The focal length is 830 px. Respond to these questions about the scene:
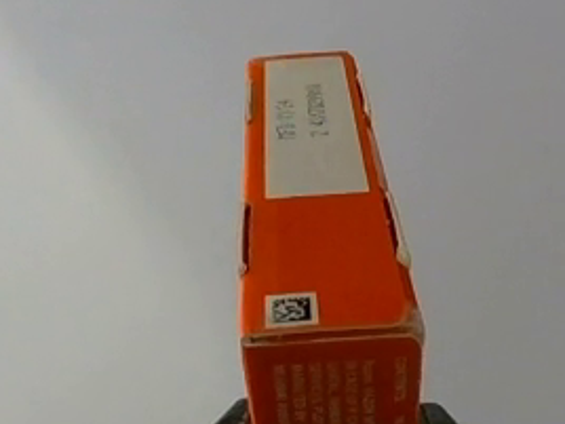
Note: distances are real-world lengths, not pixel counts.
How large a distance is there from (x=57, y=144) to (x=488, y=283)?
16.04 inches

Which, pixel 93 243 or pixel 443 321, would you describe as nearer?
pixel 443 321

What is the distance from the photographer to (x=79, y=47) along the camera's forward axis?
79.9 cm

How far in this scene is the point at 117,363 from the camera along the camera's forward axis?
736mm

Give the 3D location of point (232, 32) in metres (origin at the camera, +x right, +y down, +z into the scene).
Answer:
(-0.043, -0.160, 0.775)

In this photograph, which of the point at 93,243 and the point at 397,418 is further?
the point at 93,243

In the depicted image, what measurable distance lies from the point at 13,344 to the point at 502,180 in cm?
45.8

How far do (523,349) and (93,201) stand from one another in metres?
0.402

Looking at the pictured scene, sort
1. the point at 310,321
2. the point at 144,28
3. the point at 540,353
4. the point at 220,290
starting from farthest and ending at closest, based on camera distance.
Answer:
1. the point at 144,28
2. the point at 220,290
3. the point at 540,353
4. the point at 310,321

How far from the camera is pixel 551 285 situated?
0.685 m

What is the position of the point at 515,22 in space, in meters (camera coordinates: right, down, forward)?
(0.204, -0.165, 0.732)

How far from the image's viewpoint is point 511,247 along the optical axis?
69.6cm

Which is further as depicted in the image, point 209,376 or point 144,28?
point 144,28

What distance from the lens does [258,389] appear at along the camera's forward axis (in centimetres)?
10.5

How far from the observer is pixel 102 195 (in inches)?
30.21

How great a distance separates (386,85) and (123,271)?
28.5 centimetres

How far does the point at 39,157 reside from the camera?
0.785 metres

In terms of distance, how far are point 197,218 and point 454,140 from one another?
236 mm

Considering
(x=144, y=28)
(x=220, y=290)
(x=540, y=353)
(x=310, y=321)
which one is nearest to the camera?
(x=310, y=321)

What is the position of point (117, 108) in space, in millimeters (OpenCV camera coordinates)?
(-149, -92, 780)

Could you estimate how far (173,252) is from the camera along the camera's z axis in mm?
745

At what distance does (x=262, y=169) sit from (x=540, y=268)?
59.7 centimetres

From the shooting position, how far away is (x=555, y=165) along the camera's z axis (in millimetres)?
703
